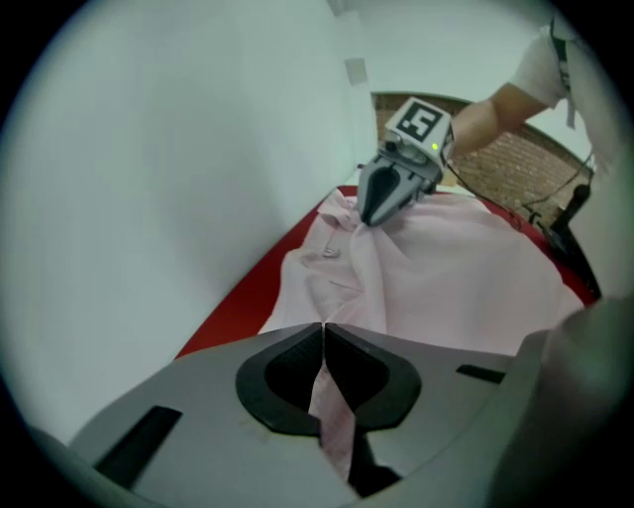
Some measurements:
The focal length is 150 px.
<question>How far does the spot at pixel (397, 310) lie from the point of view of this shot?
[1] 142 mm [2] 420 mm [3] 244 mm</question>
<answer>1</answer>
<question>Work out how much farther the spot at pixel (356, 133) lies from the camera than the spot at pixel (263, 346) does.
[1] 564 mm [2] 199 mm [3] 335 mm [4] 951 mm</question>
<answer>4</answer>
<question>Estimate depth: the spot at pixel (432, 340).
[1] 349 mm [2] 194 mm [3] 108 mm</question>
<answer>3</answer>
